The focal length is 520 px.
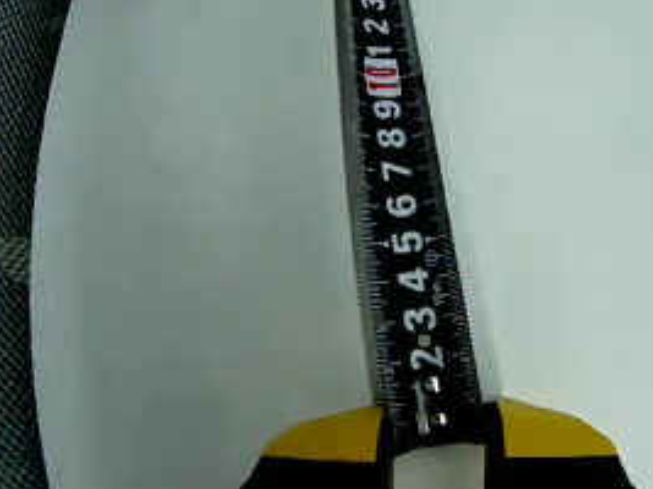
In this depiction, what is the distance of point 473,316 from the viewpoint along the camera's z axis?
13.3 cm

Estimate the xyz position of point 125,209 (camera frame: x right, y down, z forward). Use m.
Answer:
(-0.069, -0.009, 0.167)

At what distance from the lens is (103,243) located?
0.549 feet

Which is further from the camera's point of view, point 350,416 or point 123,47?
point 123,47

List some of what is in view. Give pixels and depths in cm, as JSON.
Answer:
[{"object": "drawn-out blade", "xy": [390, 91], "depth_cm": 13.8}]

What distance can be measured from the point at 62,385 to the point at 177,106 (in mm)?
106

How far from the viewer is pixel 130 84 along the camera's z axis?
0.178 meters

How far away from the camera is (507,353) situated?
129 millimetres

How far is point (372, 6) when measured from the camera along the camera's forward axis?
147 millimetres

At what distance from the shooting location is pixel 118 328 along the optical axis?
0.160m

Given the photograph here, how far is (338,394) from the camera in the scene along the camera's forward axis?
13.8 centimetres

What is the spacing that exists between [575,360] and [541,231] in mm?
37

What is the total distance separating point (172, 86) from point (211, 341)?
87 mm

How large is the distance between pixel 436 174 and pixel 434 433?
0.214 ft

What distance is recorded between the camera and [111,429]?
154mm

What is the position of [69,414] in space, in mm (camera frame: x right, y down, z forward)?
(-91, 62, 159)

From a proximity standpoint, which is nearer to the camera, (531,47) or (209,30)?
(531,47)

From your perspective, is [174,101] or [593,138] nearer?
[593,138]
